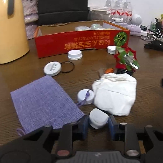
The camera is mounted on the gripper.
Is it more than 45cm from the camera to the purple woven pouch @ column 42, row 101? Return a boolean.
False
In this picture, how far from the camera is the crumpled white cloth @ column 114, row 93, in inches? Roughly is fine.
7in.
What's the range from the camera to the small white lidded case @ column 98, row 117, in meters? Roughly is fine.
0.15m.
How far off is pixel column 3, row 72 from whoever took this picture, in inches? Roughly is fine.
12in.
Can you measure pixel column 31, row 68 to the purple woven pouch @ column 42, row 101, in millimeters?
148mm.
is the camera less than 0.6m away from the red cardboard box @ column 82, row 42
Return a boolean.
True
